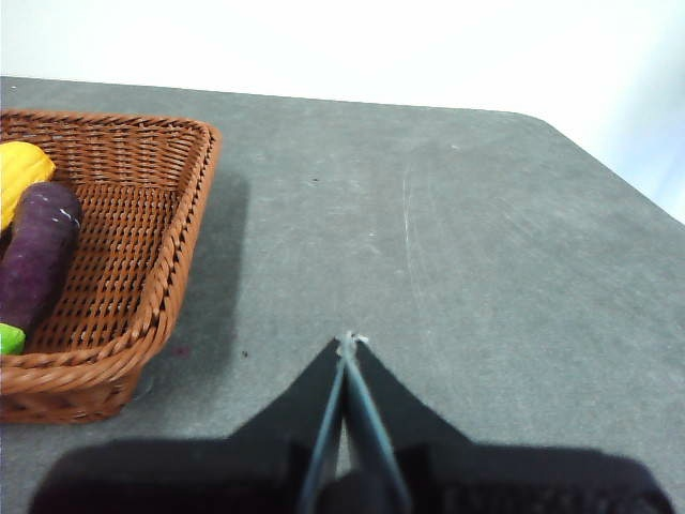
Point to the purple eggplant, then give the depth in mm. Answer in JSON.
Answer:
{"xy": [37, 257], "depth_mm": 261}

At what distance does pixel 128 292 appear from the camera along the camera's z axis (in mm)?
308

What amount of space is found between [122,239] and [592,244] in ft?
1.32

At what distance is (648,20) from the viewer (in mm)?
708

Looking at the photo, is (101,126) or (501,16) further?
(501,16)

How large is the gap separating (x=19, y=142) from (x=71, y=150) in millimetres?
39

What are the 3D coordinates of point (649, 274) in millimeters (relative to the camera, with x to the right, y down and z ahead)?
(256, 16, 417)

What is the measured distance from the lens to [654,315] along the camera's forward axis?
0.37 m

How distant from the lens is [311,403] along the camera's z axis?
0.297 feet

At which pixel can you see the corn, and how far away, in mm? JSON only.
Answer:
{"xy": [19, 172], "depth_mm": 334}

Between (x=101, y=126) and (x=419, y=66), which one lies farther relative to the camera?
(x=419, y=66)

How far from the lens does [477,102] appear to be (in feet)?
2.47

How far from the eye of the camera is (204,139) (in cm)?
38.4

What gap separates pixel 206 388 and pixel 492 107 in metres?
0.65

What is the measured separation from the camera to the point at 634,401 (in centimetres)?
29.5

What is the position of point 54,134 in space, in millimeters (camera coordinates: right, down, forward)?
(-236, -96, 386)

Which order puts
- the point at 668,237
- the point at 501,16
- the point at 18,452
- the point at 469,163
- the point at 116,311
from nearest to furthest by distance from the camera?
the point at 18,452
the point at 116,311
the point at 668,237
the point at 469,163
the point at 501,16

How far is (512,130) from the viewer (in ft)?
2.36

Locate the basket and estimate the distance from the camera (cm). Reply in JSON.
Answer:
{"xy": [161, 257], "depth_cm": 24.7}

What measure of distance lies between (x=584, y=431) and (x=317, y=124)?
0.48m
